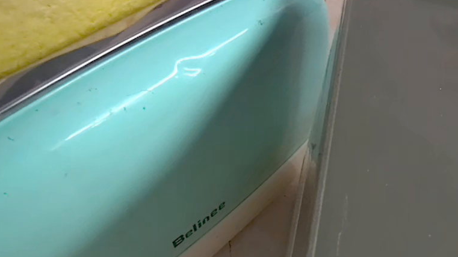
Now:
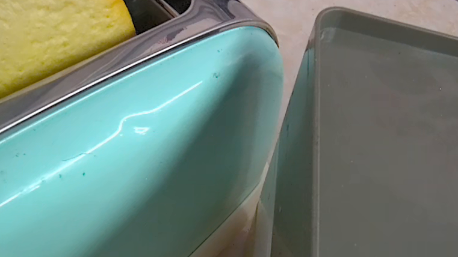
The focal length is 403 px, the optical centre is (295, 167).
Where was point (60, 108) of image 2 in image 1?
[124, 49]
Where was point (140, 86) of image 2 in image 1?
[192, 31]
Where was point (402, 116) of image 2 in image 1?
[440, 56]
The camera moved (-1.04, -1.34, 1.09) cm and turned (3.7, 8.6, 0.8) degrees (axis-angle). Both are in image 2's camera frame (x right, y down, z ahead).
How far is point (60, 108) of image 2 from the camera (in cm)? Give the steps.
Same point in image 1: (124, 49)
Lens distortion: small, but non-square pixels can throw off triangulation
Estimated depth ≈ 13.8 cm
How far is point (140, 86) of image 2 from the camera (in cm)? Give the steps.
Same point in image 1: (192, 31)
Lens distortion: small, but non-square pixels can throw off triangulation
Estimated depth ≈ 15.6 cm
